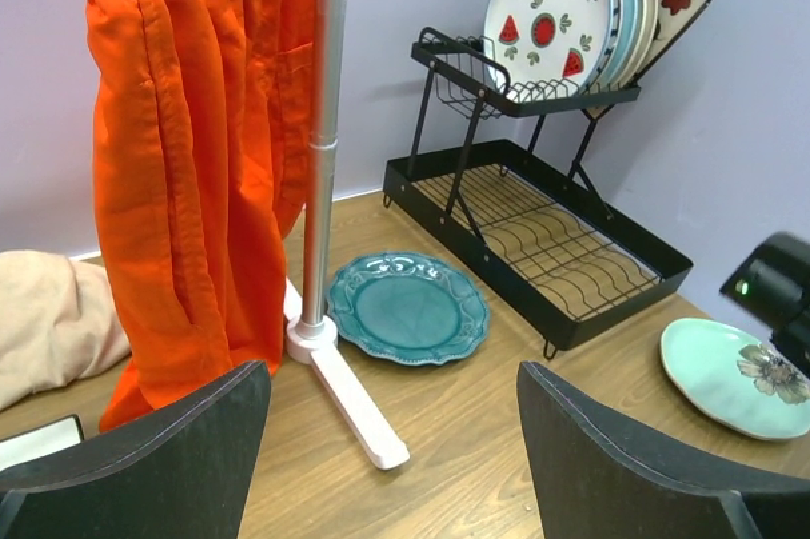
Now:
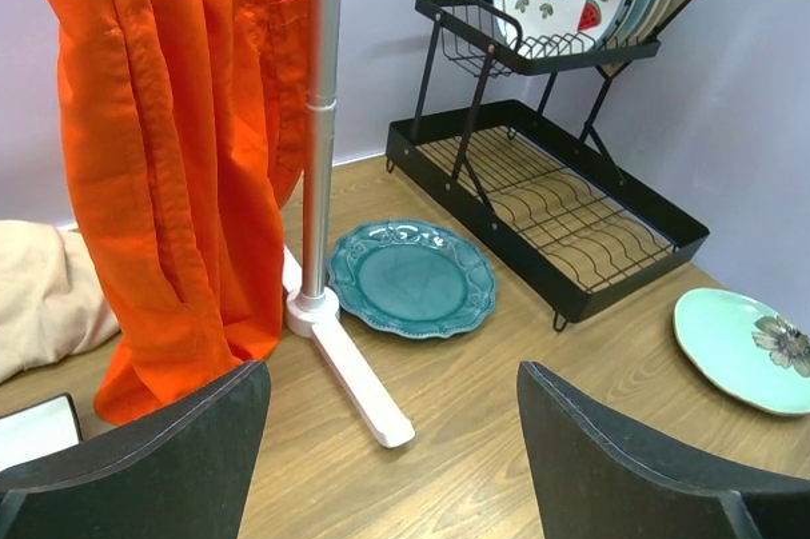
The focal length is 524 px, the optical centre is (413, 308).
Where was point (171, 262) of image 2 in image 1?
[184, 285]
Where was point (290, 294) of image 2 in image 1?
[290, 322]
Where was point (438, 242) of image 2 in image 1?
[432, 273]
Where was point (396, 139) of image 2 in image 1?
[393, 176]
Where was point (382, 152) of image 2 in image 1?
[379, 188]
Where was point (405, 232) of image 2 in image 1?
[400, 264]
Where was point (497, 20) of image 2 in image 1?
[487, 67]
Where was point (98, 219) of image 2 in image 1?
[120, 246]
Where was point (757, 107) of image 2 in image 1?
[733, 147]
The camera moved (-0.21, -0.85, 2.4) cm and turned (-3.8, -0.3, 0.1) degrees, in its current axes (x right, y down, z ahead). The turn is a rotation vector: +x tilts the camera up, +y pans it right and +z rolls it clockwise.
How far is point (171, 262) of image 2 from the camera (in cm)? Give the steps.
In image 1: (184, 285)
Lens distortion: small
Corrected for the turn = (184, 285) rotated by (3.8, 0.3, -0.1) degrees = (186, 251)
Shift in x = 186 − 171 = 15 px
Pixels from centre = 186 − 413 = -227 px
Depth = (focal length × move right − pixels from centre × move ahead) ÷ shift = (524 × (-0.21) − (-227) × 2.4) ÷ 15 = (-110.04 − (-544.8)) ÷ 15 = 434.76 ÷ 15 = 29.0 cm
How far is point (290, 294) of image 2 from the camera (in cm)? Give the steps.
In image 1: (290, 322)
Lens distortion: small
Corrected for the turn = (290, 322) rotated by (3.8, 0.3, -0.1) degrees = (293, 287)
Shift in y = 287 − 294 = -7 px, too small to triangulate
Depth by eye ≈ 56.4 cm
